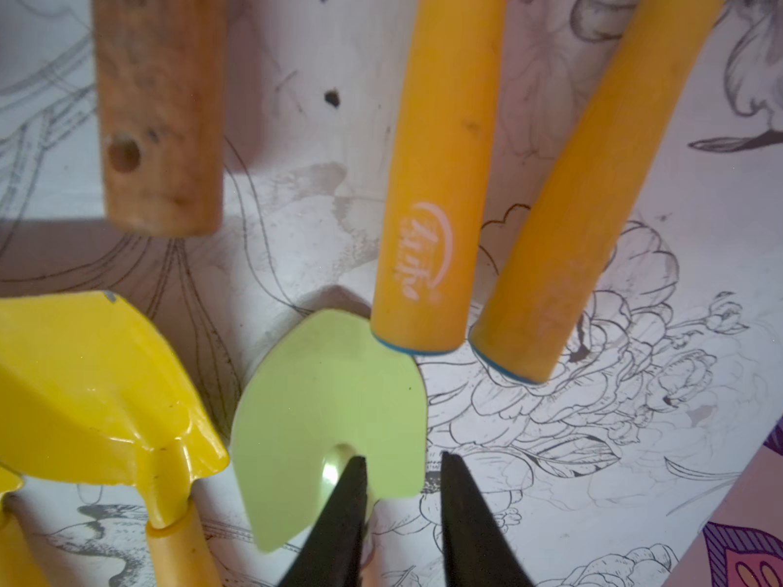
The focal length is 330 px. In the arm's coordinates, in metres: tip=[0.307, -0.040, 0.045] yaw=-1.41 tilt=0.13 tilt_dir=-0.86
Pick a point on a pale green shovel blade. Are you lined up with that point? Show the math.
Pale green shovel blade: at (330, 401)
Going straight down, the gripper lands at: (397, 392)
Error right in the image ~ -0.025 m
Error up in the image ~ -0.001 m
Image right, in the arm's axes = (cos(yaw), sin(yaw)) = (cos(-1.41), sin(-1.41)) = (0.160, -0.987)
Image up, in the arm's axes = (-sin(yaw), cos(yaw)) = (0.987, 0.160)
Move = error right * image right + error up * image up = -0.025 * (0.160, -0.987) + (-0.001) * (0.987, 0.160) = (-0.005, 0.025) m
Goal = tip + move = (0.307, -0.040) + (-0.005, 0.025) = (0.302, -0.015) m
Distance to move = sqrt((-0.005)**2 + 0.025**2) = 0.025 m
Lined up (within 0.02 m)? 0.025 >= 0.02, so no
